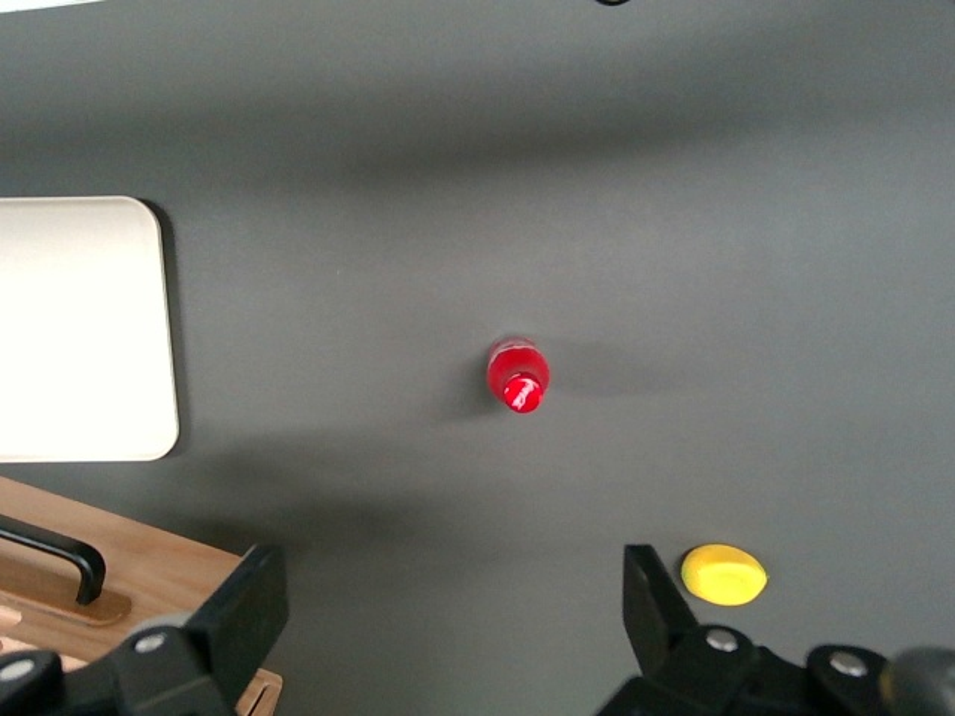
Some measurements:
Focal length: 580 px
Would the hand remain short of the black handle at (78,552) following a 400 mm forward move along its axis? Reply YES or NO.
NO
Relative to the TCP, is the black handle at (78,552) off to the right? Reply YES or NO.
NO
